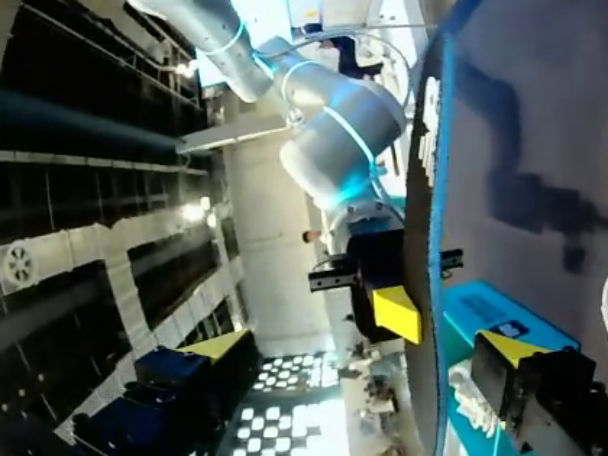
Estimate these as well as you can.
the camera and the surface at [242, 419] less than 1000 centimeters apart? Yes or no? yes
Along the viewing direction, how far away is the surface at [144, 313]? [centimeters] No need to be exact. 536 centimeters
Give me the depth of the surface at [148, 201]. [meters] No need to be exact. 6.05 meters
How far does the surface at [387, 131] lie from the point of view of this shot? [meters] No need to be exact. 0.36 meters
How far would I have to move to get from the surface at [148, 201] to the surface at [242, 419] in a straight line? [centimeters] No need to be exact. 569 centimeters
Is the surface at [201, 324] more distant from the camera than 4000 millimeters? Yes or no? yes
